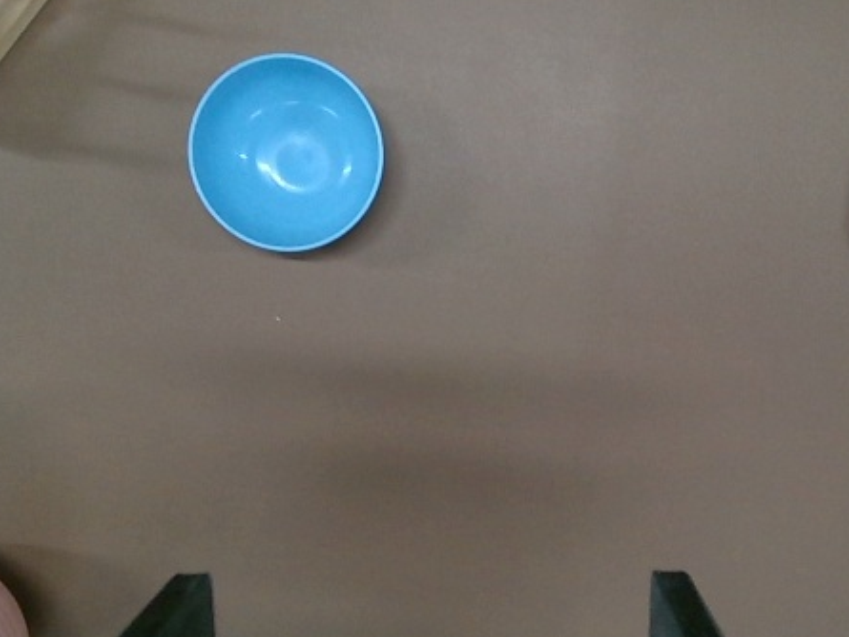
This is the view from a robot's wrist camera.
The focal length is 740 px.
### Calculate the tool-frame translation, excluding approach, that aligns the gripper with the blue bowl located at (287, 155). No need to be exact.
The gripper should go 13 centimetres left and 14 centimetres up.

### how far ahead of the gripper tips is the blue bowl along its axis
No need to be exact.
40 centimetres along the approach axis.

